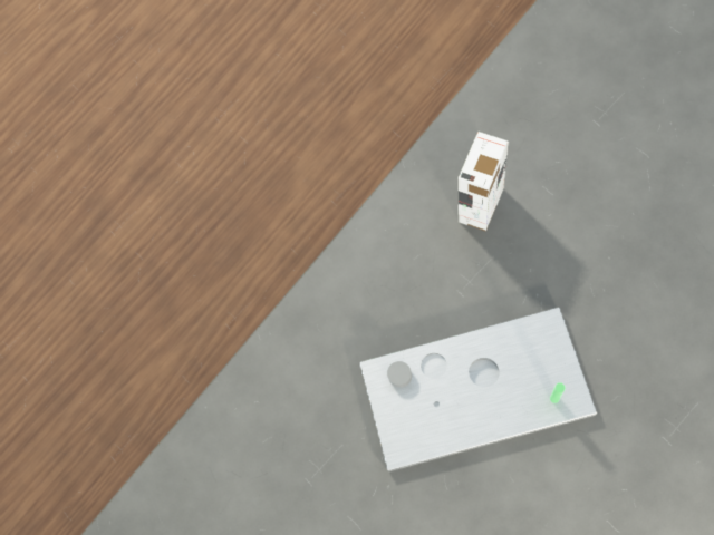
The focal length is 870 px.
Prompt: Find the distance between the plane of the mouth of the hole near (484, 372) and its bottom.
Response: 0.3 in.

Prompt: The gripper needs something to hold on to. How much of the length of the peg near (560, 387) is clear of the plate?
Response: 1.8 in.

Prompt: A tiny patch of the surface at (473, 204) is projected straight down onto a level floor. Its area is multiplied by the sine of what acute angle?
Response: 0 deg.

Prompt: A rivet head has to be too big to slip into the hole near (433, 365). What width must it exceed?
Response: 0.9 in.

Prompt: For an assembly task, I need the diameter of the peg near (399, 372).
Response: 0.8 in.

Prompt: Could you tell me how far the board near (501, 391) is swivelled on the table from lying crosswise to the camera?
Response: 14 deg.

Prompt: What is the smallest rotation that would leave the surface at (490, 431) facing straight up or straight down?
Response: 0 deg.

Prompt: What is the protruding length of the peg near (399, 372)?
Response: 0.4 in.

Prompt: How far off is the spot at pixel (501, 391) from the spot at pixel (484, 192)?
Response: 6.9 in.

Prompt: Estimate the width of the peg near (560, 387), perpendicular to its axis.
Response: 0.3 in.

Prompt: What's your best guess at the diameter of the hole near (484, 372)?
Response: 1.1 in.

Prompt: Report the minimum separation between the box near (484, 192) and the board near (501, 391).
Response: 3.7 in.

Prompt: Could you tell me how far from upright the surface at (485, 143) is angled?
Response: 90 deg.

